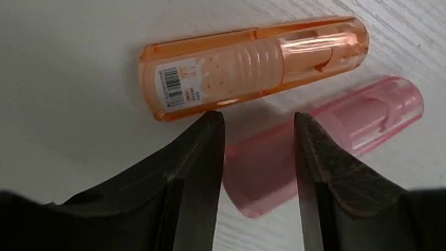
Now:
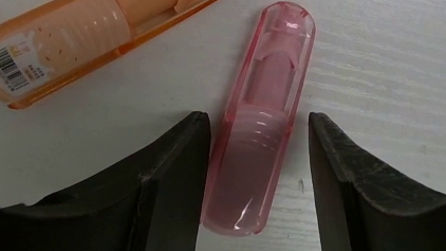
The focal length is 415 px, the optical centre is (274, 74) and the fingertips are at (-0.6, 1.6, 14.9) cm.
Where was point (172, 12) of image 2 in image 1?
[319, 69]
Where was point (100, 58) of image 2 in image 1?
[248, 95]
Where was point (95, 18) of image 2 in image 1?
[259, 61]
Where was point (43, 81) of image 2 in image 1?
[197, 103]
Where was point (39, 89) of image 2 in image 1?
[188, 110]
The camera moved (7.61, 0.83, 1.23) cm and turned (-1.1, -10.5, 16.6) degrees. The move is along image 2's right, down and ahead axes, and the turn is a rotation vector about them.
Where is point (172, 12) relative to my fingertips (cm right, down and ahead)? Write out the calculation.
Same point in image 1: (319, 69)
Lens distortion: small
With the camera's turn undone = (319, 69) rotated by (1.1, 10.5, -16.6) degrees = (393, 36)
Parallax in x = 393 − 172 = 221 px
Pixels from centre = 393 − 274 = 119 px
Depth = (focal length × move right − pixels from centre × move ahead) ÷ parallax = (415 × 7.61 − 119 × 1.23) ÷ 221 = (3158.15 − 146.37) ÷ 221 = 3011.78 ÷ 221 = 13.6 cm
Right of the camera = (x − centre x) × depth ÷ focal length = (172 − 274) × 13.6 ÷ 415 = -3.3 cm
Down from the camera = (y − centre y) × depth ÷ focal length = (12 − 74) × 13.6 ÷ 415 = -2.0 cm
Offset = (right, down, depth) − fingertips = (-3.3, -2.0, 13.6) − (-0.6, 1.6, 14.9) = (-2.7, -3.6, -1.3) cm
Would the fingertips close on that exact spot? no
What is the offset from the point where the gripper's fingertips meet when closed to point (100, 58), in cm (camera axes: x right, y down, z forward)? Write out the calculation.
Same point in image 1: (248, 95)
Lens distortion: small
With the camera's turn undone = (248, 95) rotated by (1.1, 10.5, -16.6) degrees = (329, 83)
Parallax in x = 329 − 100 = 229 px
Pixels from centre = 329 − 274 = 55 px
Depth = (focal length × move right − pixels from centre × move ahead) ÷ parallax = (415 × 7.61 − 55 × 1.23) ÷ 229 = (3158.15 − 67.65) ÷ 229 = 3090.5 ÷ 229 = 13.5 cm
Right of the camera = (x − centre x) × depth ÷ focal length = (100 − 274) × 13.5 ÷ 415 = -5.7 cm
Down from the camera = (y − centre y) × depth ÷ focal length = (58 − 74) × 13.5 ÷ 415 = -0.5 cm
Offset = (right, down, depth) − fingertips = (-5.7, -0.5, 13.5) − (-0.6, 1.6, 14.9) = (-5.1, -2.1, -1.4) cm
Would the fingertips close on that exact spot? no
